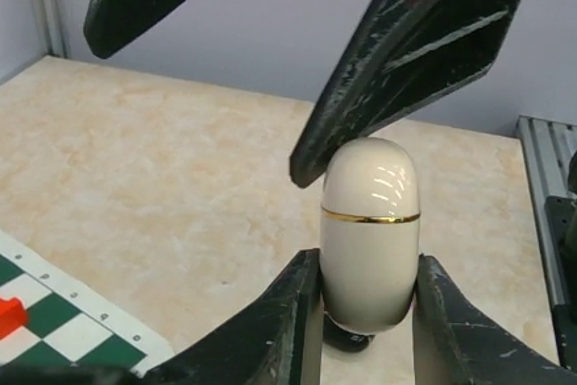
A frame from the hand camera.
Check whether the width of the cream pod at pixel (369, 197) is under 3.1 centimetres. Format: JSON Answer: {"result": true}
